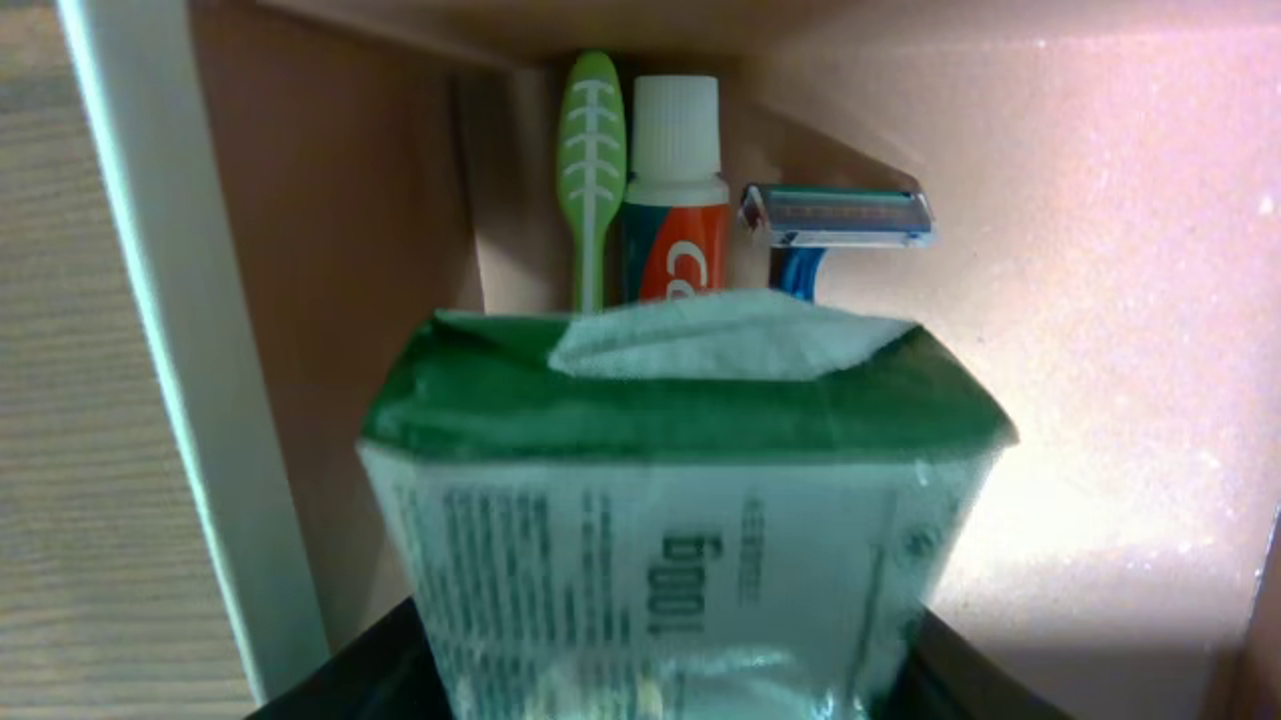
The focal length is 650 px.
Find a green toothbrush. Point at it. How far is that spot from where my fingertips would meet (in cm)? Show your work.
Where the fingertips would meet: pixel (638, 590), depth: about 9.5 cm
Green toothbrush: pixel (593, 131), depth: about 11.5 cm
Ahead = object depth - fingertip depth = 11.5 - 9.5 = 2.0 cm
Right of the fingertips: about -0.8 cm
Down from the fingertips: about -7.4 cm
Total distance = sqrt(ahead^2 + right^2 + down^2) = sqrt(2.0^2 + (-0.8)^2 + (-7.4)^2) = 7.7 cm
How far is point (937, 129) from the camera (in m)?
0.132
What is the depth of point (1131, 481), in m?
0.154
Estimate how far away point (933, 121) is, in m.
0.132
